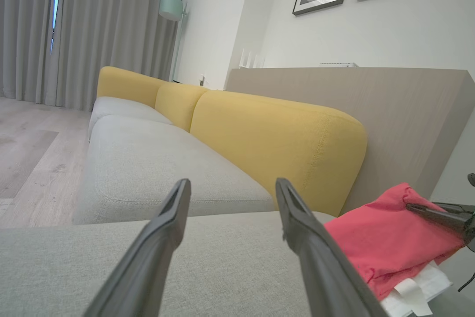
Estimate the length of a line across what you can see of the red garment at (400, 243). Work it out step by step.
Actual size ~ 12.2 cm
Endpoints: (373, 201), (418, 272)
Size in pixels = sqrt((418 - 373)**2 + (272 - 201)**2) = 84 px
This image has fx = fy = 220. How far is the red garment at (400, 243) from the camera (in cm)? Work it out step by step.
Depth = focal length * actual size / size in pixels = 220 * 12.2 / 84 = 32.0 cm
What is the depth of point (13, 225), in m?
0.735
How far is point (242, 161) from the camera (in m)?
1.007
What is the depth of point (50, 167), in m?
1.208
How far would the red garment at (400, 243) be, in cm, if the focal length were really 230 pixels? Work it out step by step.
Depth = focal length * actual size / size in pixels = 230 * 12.2 / 84 = 33.4 cm
